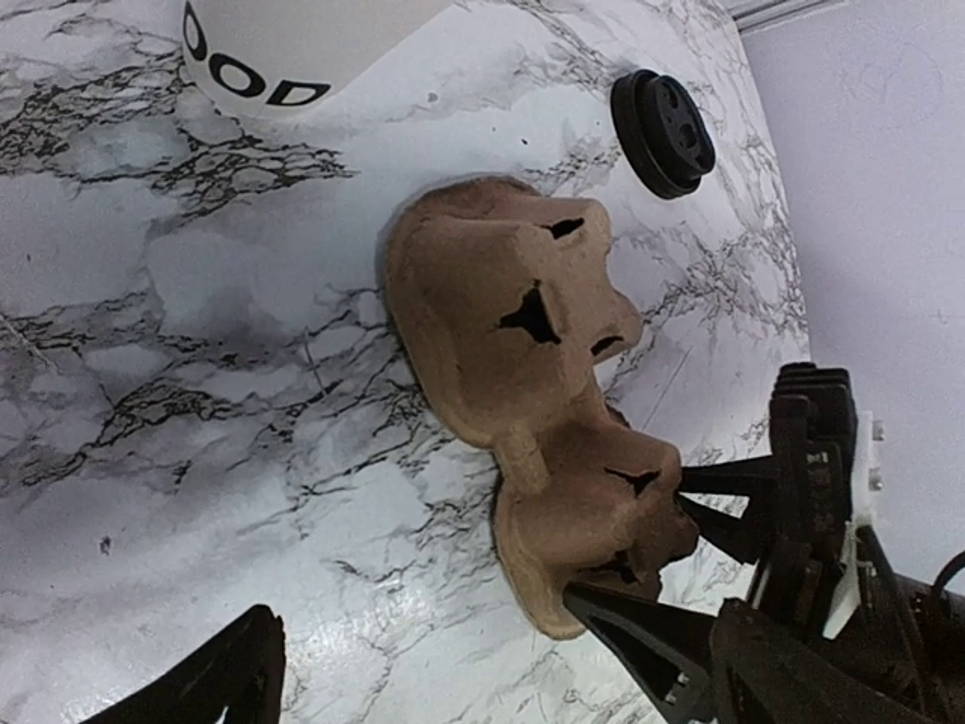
how far left or right do the fingers have to go to be in line with the black lid right by 10 cm
Teleop question: on the wrist feed, do I drive up or down to aim at the black lid? up
Suppose you drive the end effector forward by 40 cm. Would you still come up short of the black lid? nope
